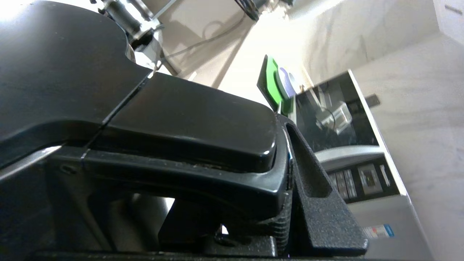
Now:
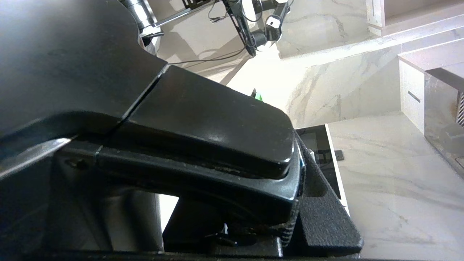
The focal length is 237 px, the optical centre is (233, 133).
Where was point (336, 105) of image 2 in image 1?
[360, 47]
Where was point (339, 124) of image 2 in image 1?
[367, 67]
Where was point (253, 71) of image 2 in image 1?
[261, 37]
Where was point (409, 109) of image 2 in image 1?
[450, 26]
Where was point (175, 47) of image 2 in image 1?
[178, 36]
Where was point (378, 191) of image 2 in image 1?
[426, 127]
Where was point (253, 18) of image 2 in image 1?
out of view
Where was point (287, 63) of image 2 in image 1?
[296, 20]
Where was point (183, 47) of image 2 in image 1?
[186, 33]
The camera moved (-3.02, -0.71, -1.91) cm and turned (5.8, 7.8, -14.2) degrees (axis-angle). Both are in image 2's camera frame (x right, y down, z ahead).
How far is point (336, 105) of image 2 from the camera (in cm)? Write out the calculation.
Match in image 1: (360, 47)
Lens distortion: small
With the camera's turn undone = (360, 47) rotated by (-5.8, -7.8, 14.2) degrees = (331, 104)
Shift in x = 331 − 336 = -5 px, too small to triangulate
Depth ≈ 146.5 cm
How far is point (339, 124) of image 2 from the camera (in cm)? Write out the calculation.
Match in image 1: (367, 67)
Lens distortion: small
With the camera's turn undone = (367, 67) rotated by (-5.8, -7.8, 14.2) degrees = (334, 123)
Shift in x = 334 − 339 = -5 px, too small to triangulate
Depth ≈ 146.8 cm
